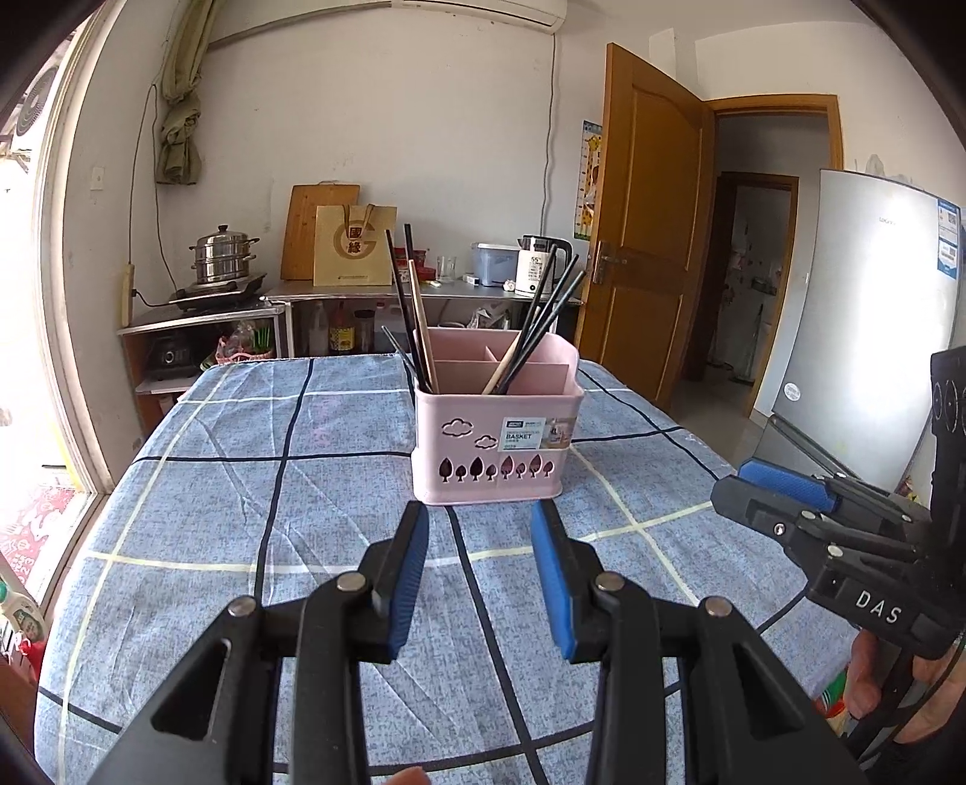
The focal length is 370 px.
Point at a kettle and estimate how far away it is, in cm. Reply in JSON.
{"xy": [535, 246], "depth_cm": 127.6}
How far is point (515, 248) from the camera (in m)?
1.45
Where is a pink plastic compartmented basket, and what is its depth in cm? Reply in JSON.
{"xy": [481, 448], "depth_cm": 32.0}
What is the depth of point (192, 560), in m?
0.22
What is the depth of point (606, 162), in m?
1.15
